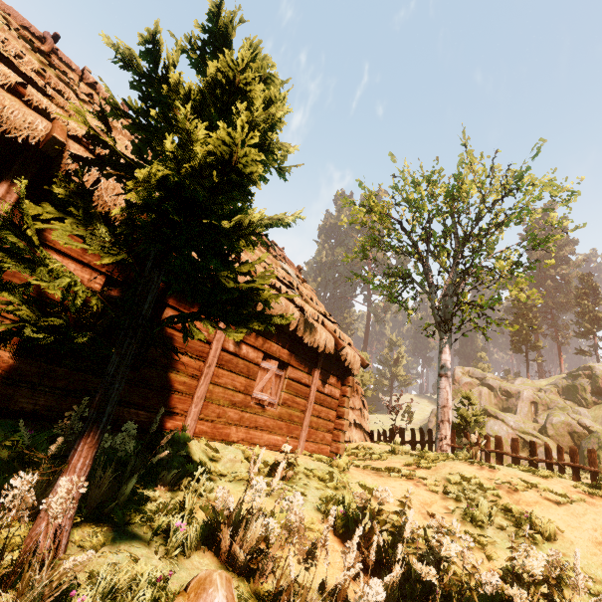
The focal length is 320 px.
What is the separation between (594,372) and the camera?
35.4m

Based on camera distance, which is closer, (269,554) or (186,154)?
(186,154)

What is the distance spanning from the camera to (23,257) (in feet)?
7.67

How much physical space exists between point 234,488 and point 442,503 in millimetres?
4543

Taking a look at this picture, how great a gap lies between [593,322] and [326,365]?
5235cm

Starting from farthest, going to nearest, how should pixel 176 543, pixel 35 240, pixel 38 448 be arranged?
pixel 38 448
pixel 176 543
pixel 35 240

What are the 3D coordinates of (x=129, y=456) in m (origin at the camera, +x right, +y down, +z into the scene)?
(-2.57, 2.34, 4.80)

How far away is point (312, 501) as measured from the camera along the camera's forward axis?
531cm

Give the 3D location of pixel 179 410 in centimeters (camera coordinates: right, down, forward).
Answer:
(-233, 211, 614)

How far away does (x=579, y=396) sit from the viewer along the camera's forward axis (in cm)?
3514

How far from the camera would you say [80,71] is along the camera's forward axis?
824 centimetres

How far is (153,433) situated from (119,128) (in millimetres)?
6704

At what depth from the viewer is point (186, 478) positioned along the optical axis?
4497 mm

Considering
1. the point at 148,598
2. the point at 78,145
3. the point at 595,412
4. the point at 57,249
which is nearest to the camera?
the point at 148,598

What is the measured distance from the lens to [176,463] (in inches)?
193

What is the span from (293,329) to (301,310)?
23.5 inches

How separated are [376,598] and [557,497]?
7299 mm

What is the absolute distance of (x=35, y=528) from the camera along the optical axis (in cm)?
259

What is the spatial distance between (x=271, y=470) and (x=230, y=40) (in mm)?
6813

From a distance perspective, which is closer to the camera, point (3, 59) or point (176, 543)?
point (176, 543)

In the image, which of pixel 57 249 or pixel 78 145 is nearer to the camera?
pixel 57 249

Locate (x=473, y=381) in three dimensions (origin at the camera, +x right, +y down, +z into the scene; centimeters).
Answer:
(2490, 1168, 4543)

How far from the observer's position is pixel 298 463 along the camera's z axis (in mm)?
6733
